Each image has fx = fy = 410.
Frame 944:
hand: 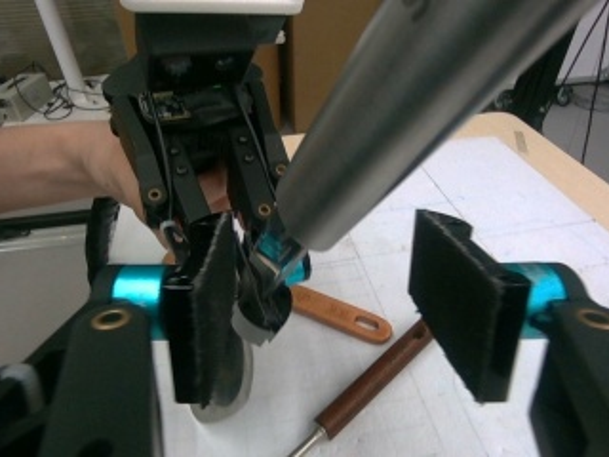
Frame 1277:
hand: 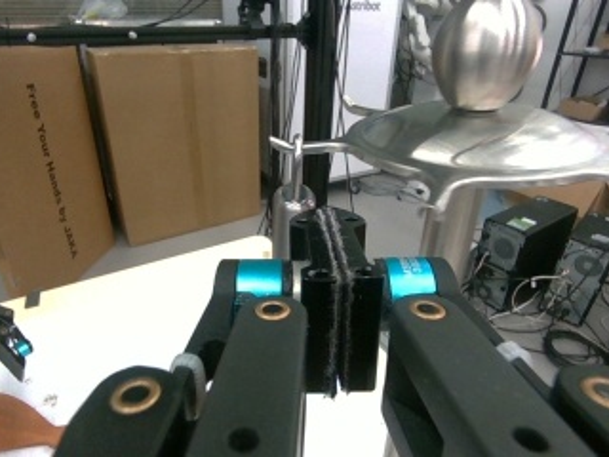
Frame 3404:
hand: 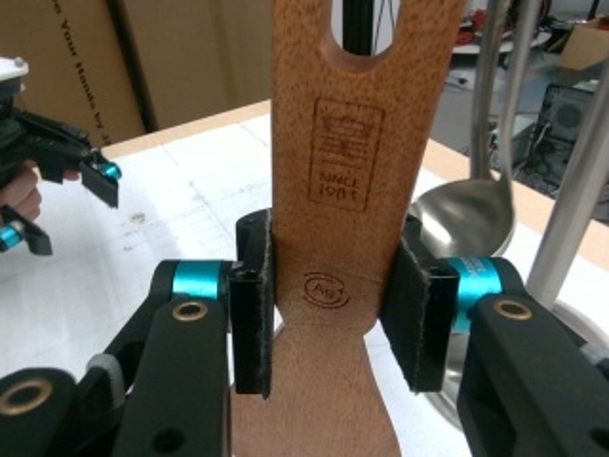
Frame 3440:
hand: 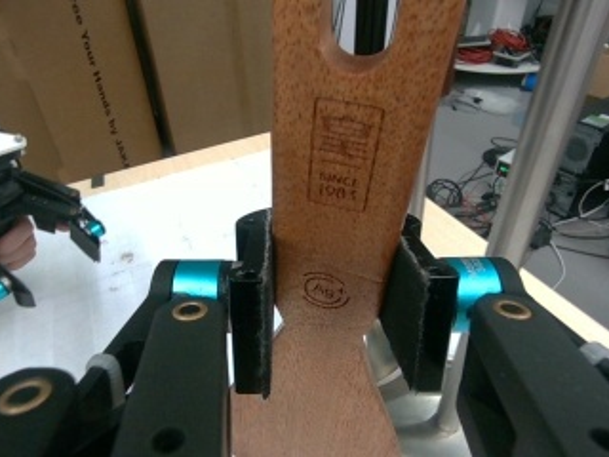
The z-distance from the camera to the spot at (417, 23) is 6 cm.
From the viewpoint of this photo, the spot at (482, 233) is 155 cm away.
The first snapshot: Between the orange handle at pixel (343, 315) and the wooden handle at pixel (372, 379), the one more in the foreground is the wooden handle.
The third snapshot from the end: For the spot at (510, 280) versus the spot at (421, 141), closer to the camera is the spot at (421, 141).
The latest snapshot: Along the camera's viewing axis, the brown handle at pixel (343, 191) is 8 cm out.
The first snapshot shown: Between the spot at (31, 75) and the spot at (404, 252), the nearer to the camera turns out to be the spot at (404, 252).
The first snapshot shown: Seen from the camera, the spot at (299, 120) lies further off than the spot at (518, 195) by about 140 cm.
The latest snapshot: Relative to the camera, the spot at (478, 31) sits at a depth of 287 cm.
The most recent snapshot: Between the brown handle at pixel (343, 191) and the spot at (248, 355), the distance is 4 cm.
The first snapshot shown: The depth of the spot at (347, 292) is 37 cm.
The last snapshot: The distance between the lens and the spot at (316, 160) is 8 cm.
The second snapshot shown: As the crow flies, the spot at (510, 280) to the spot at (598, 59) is 200 cm.
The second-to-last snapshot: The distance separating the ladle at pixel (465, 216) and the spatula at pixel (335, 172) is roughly 17 cm.
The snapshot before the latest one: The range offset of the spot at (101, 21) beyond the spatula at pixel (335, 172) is 146 cm.
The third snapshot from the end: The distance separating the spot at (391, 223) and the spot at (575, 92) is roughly 168 cm.
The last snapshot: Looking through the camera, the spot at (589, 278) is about 138 cm away.
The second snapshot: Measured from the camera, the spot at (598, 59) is 271 cm away.
